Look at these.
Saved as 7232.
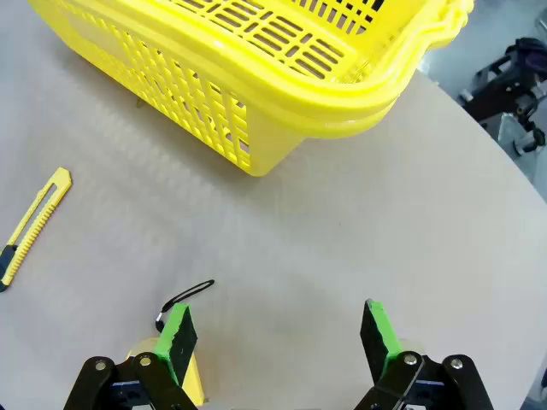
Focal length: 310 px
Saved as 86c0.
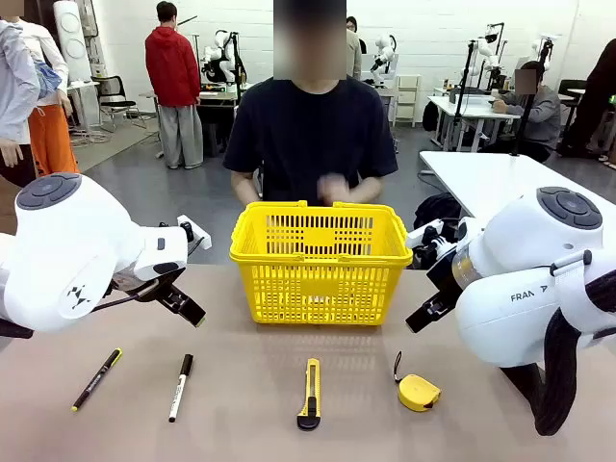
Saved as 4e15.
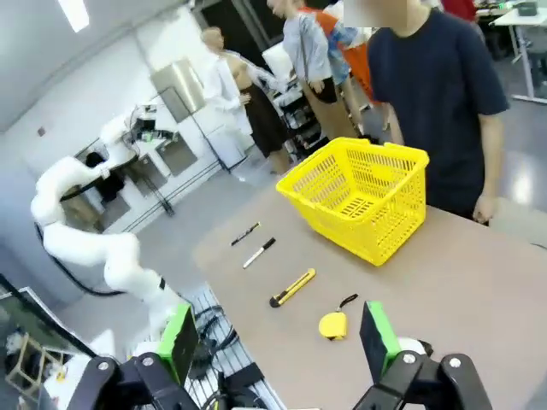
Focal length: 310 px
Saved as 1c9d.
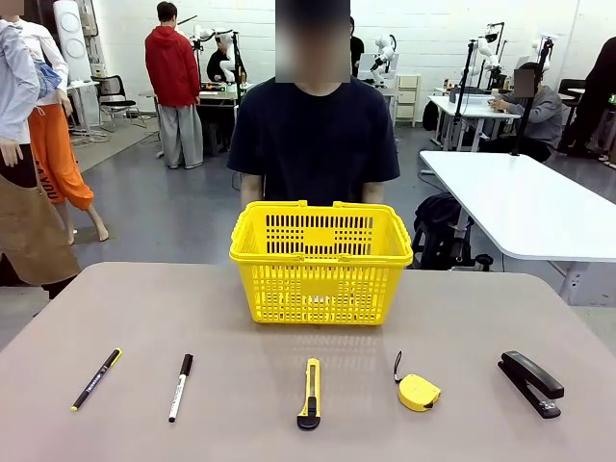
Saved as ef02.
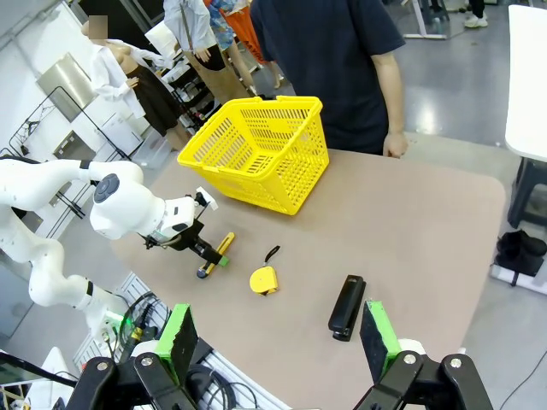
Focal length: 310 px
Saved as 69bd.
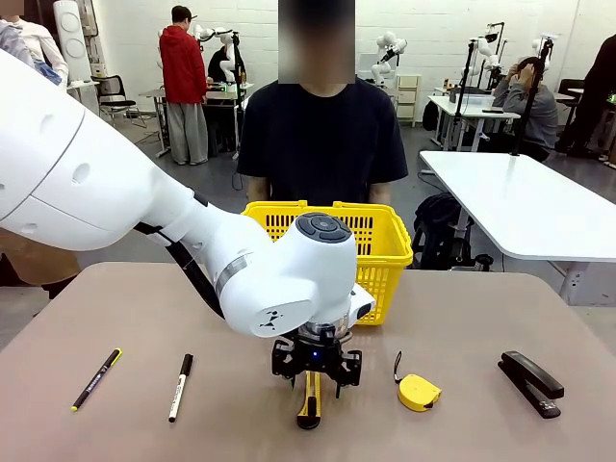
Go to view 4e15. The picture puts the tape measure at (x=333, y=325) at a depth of 61.6 cm.
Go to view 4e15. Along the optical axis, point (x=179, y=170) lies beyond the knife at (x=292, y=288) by 342.6 cm.
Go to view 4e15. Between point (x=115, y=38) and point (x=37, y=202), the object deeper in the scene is point (x=115, y=38).
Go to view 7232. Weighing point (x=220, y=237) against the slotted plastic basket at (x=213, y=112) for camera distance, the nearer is the slotted plastic basket at (x=213, y=112).
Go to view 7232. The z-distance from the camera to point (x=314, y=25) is 30.1 cm.
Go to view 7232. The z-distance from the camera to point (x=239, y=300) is 24.5 cm.
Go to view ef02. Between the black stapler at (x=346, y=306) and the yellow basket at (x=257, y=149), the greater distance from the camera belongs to the yellow basket.
